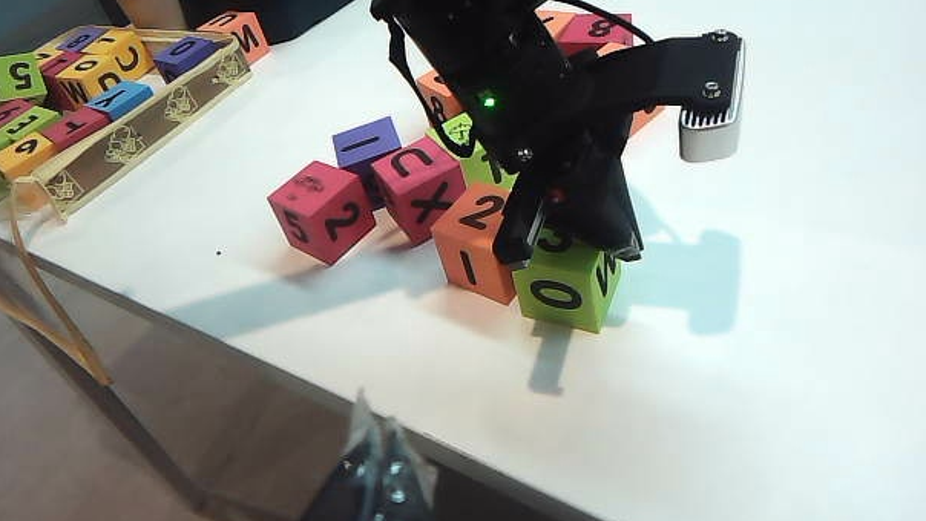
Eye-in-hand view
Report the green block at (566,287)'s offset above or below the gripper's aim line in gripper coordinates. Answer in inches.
7.1 inches down
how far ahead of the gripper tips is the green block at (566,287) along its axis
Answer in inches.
9.5 inches
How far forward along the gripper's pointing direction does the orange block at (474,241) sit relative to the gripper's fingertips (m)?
0.277 meters
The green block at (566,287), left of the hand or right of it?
right
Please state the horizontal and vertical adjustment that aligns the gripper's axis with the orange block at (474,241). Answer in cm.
2.2 centimeters to the right and 17.7 centimeters down
